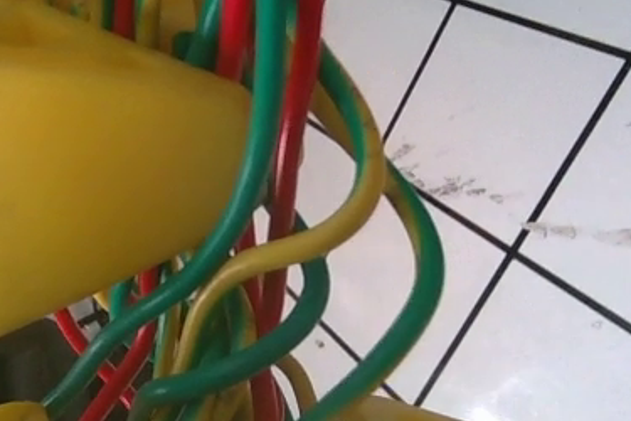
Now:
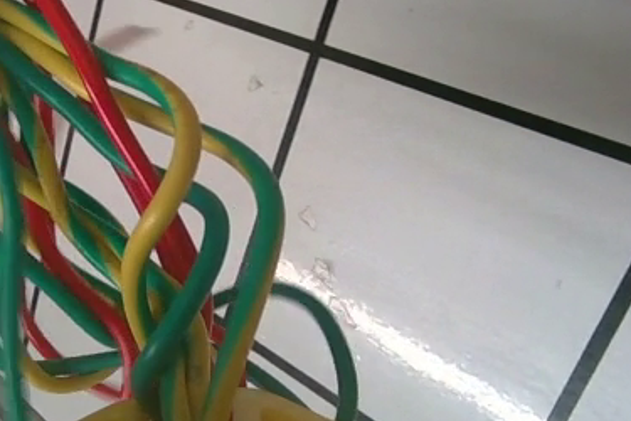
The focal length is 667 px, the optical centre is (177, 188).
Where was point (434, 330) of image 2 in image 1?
out of view
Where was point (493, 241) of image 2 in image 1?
out of view
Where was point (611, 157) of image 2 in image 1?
out of view
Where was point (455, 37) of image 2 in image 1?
out of view
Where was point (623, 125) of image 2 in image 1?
out of view
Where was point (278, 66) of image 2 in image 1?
out of view
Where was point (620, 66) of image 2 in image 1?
out of view
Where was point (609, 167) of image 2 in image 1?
out of view
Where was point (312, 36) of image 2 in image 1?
out of view
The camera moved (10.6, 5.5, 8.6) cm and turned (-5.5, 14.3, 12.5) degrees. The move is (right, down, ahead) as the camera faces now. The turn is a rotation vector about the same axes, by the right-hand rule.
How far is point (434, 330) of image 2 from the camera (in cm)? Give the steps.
Match in image 1: out of view, so can't triangulate
Depth ≈ 18.7 cm
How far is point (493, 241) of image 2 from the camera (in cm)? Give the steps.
Match in image 1: out of view, so can't triangulate
Depth ≈ 17.5 cm
